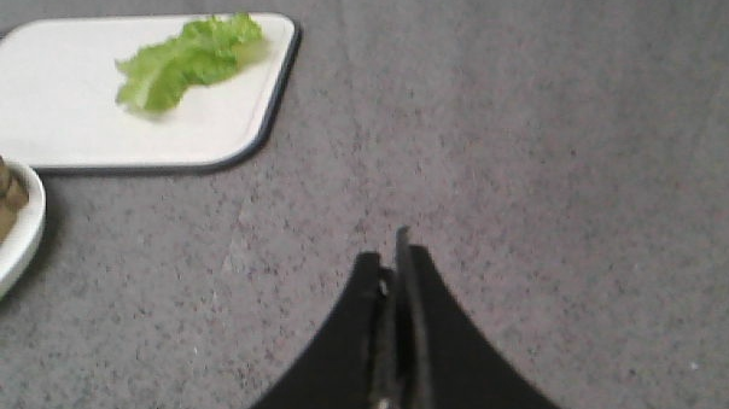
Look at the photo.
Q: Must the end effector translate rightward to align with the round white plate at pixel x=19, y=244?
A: no
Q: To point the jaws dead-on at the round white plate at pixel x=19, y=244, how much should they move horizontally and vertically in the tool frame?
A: left by 239 mm; down by 132 mm
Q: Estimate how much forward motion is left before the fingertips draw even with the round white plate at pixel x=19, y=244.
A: 238 mm
